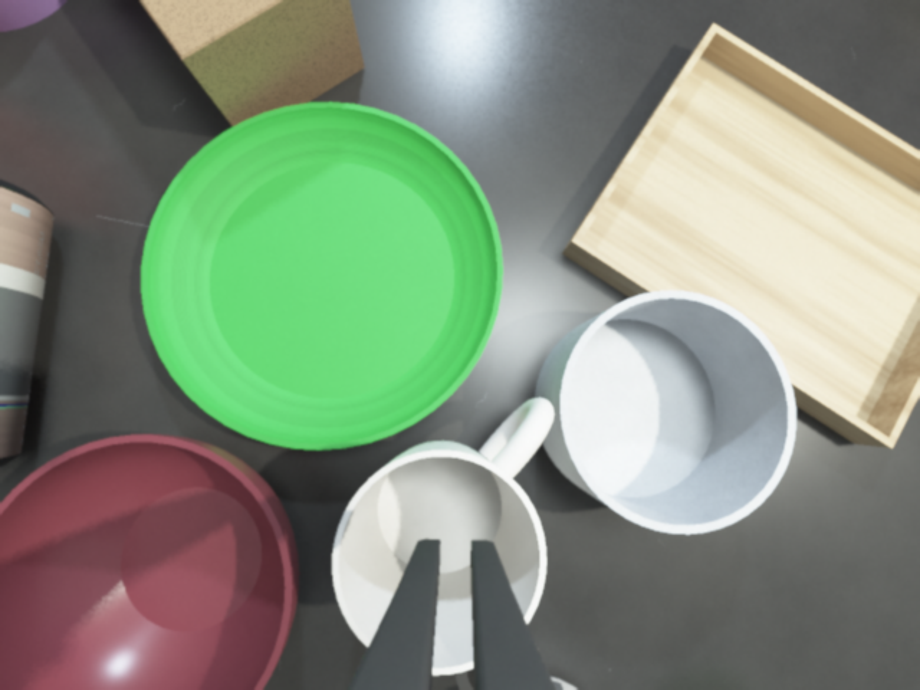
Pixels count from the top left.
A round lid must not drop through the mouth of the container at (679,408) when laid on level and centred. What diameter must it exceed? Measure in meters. Approx. 0.09 m.
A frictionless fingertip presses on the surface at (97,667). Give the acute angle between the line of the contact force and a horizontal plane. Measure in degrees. Approx. 38 degrees.
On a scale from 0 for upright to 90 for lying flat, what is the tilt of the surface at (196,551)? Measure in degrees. Approx. 90 degrees.
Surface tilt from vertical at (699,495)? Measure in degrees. Approx. 0 degrees.
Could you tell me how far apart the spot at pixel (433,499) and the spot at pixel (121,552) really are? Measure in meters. Approx. 0.15 m.
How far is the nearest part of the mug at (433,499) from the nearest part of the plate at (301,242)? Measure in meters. Approx. 0.01 m.
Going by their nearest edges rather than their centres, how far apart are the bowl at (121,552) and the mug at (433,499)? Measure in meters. Approx. 0.02 m.
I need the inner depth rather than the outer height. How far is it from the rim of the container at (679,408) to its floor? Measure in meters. Approx. 0.05 m.
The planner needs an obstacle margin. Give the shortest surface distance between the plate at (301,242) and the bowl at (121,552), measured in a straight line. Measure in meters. Approx. 0.01 m.
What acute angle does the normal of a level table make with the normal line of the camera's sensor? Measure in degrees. Approx. 7 degrees.
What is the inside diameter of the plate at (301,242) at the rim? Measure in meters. Approx. 0.16 m.
